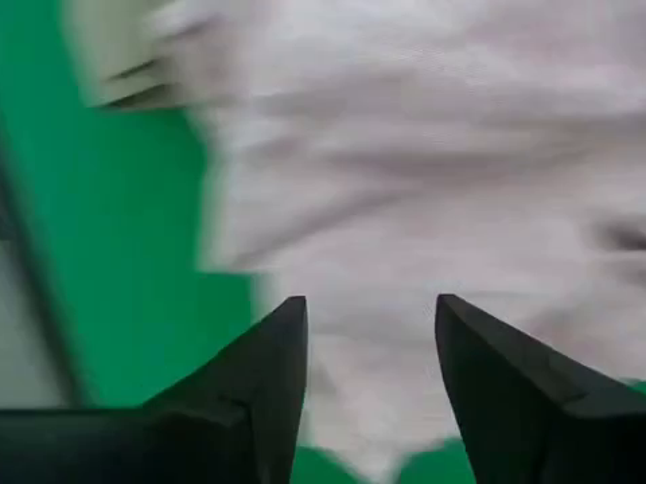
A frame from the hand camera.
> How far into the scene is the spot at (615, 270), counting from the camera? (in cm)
18.6 centimeters
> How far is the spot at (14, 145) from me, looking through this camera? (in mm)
215 millimeters
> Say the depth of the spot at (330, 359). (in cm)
18.8 centimeters
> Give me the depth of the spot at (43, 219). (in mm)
224 millimeters
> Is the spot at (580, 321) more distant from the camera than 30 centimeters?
no
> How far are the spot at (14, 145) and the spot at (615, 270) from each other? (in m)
0.285 meters
